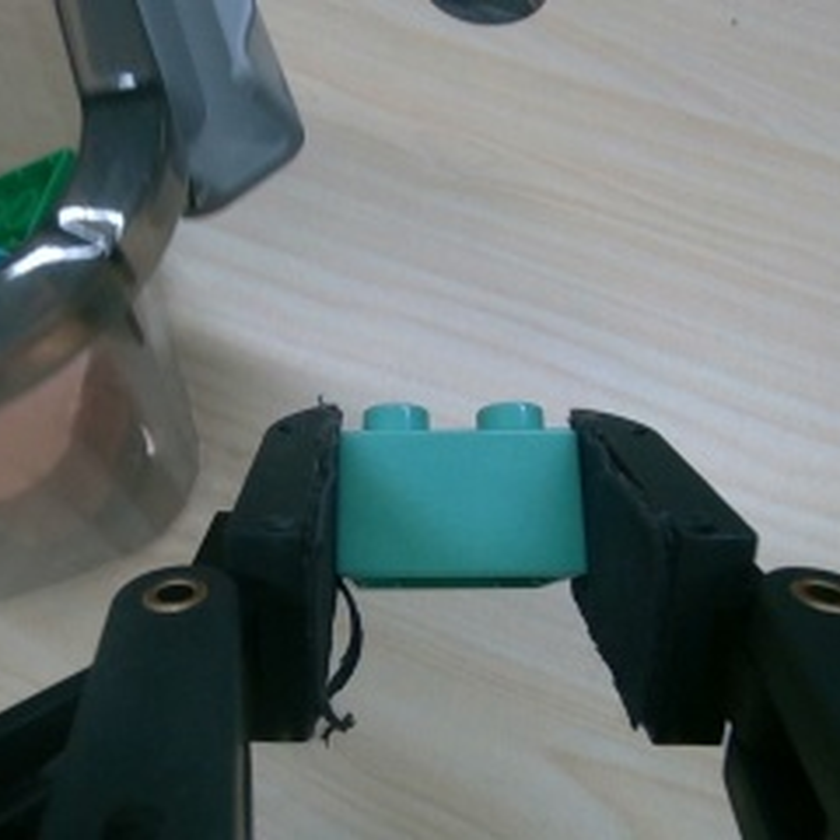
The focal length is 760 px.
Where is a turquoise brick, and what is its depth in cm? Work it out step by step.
Pixel: (460, 498)
Opposite edges: (460, 432), (460, 586)
Apparent size = 586 - 432 = 154 px
Actual size ≈ 1.9 cm
Depth = focal length × actual size / apparent size = 760 × 1.9 / 154 = 9.4 cm
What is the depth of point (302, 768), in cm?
18.1
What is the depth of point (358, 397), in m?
0.221
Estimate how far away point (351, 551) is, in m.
0.093
